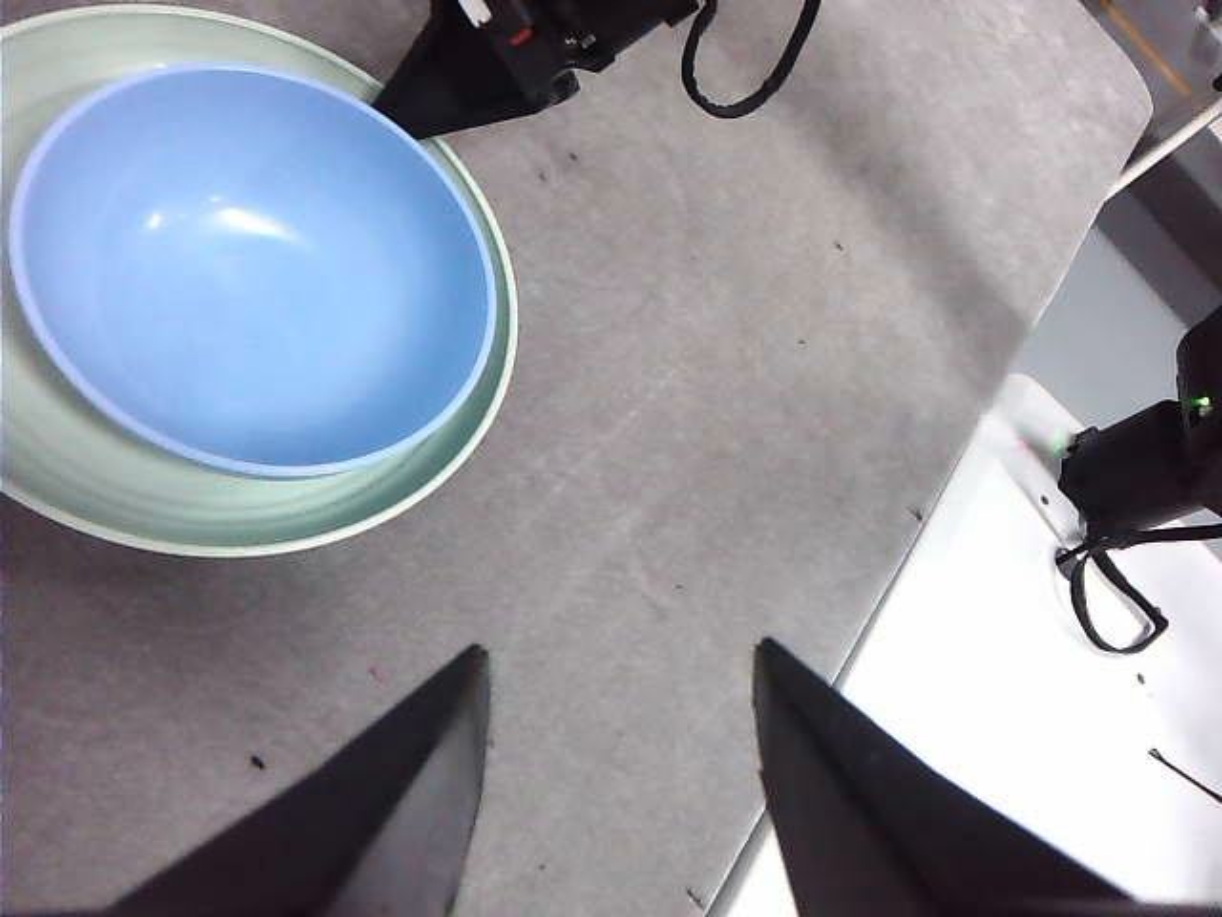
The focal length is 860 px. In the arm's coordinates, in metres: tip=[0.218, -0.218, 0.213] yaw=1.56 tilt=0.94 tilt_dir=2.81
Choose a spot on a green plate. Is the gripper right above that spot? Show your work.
Green plate: pixel (73, 467)
Going straight down, the gripper lands at: (392, 825)
Gap right in the picture ≈ -0.108 m
Gap up in the picture ≈ 0.087 m
Picture right, in the arm's axes = (cos(yaw), sin(yaw)) = (cos(1.56), sin(1.56)) = (0.011, 1.000)
Picture up, in the arm's axes = (-sin(yaw), cos(yaw)) = (-1.000, 0.011)
Move = gap right * picture right + gap up * picture up = -0.108 * (0.011, 1.000) + 0.087 * (-1.000, 0.011) = (-0.088, -0.107) m
Target = tip + move = (0.218, -0.218) + (-0.088, -0.107) = (0.130, -0.325) m
Distance to move = sqrt((-0.088)^2 + (-0.107)^2) = 0.139 m
Lined up (within 0.02 m)? 0.139 >= 0.02, so no
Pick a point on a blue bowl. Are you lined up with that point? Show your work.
Blue bowl: pixel (252, 272)
Going straight down, the gripper lands at: (392, 825)
Gap right in the picture ≈ -0.076 m
Gap up in the picture ≈ 0.171 m
Picture right, in the arm's axes = (cos(yaw), sin(yaw)) = (cos(1.56), sin(1.56)) = (0.011, 1.000)
Picture up, in the arm's axes = (-sin(yaw), cos(yaw)) = (-1.000, 0.011)
Move = gap right * picture right + gap up * picture up = -0.076 * (0.011, 1.000) + 0.171 * (-1.000, 0.011) = (-0.172, -0.074) m
Target = tip + move = (0.218, -0.218) + (-0.172, -0.074) = (0.046, -0.292) m
Distance to move = sqrt((-0.172)^2 + (-0.074)^2) = 0.187 m
Lined up (within 0.02 m)? 0.187 >= 0.02, so no
